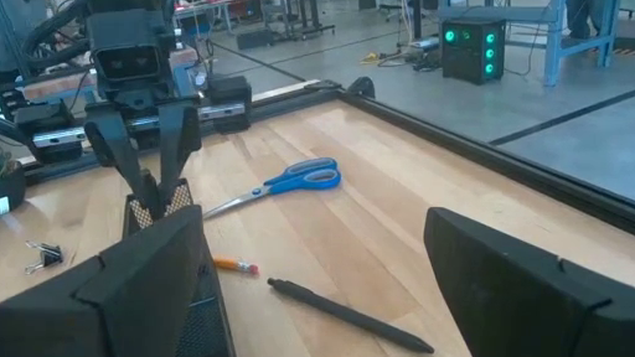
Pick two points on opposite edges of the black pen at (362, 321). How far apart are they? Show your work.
True span ≈ 14.7 cm
Edges: (268, 280), (433, 352)
Span in the image = √((433 - 268)² + (352 - 280)²) = 180 px
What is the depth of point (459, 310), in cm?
9.2
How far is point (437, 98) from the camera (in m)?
3.184
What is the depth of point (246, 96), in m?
0.344
